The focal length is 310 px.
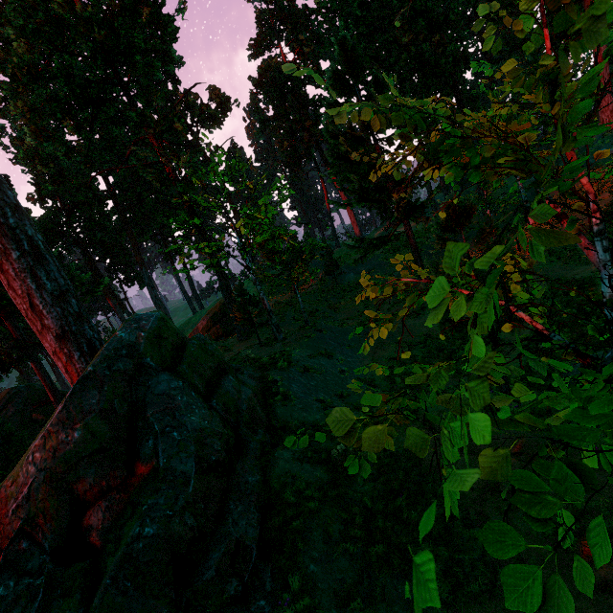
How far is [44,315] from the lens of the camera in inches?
382

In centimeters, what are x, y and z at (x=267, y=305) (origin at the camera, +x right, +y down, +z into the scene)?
(-251, -9, 1981)

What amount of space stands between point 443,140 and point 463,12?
2221 inches

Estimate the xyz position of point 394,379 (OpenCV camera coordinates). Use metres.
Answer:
(3.92, 3.28, 13.72)

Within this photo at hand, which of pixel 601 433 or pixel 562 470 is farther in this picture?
pixel 601 433

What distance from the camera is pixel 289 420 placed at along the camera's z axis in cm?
962

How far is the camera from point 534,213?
1.18m

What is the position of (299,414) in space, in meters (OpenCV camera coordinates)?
(-0.23, 3.47, 9.87)

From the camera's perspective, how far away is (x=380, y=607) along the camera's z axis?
4.97 meters

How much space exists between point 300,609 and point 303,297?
2528 centimetres

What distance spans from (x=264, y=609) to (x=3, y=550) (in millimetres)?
4402

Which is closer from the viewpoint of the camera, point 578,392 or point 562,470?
point 562,470

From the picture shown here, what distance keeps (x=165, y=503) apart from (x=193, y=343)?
184 inches

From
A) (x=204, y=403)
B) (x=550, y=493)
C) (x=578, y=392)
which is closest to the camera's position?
(x=578, y=392)

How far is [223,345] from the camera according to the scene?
2244 centimetres

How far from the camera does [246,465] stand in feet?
22.6

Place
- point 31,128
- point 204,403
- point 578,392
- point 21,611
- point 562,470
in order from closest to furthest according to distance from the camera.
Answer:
1. point 562,470
2. point 578,392
3. point 21,611
4. point 204,403
5. point 31,128

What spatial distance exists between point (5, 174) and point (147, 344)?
50864mm

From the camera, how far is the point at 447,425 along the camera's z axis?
3.17 feet

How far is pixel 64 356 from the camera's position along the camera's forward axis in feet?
32.9

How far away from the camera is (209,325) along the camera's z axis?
86.8 feet

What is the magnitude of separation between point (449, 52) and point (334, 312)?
898 inches

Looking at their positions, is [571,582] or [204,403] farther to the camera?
[204,403]
